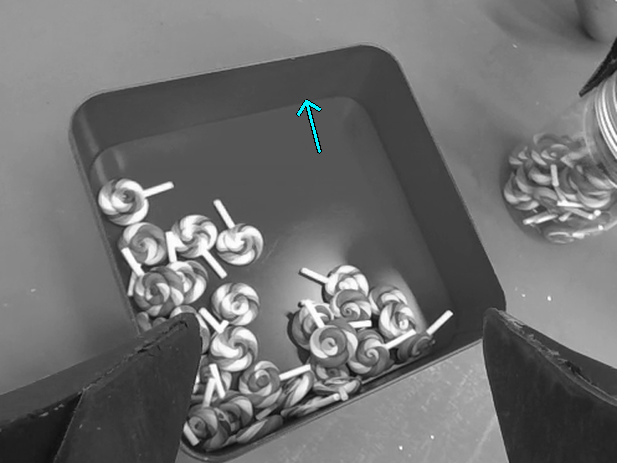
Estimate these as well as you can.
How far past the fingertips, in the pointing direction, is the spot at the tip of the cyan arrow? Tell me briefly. 206 mm along the approach axis.
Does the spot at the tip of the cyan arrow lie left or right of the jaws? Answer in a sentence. For the spot at the tip of the cyan arrow, it's left.
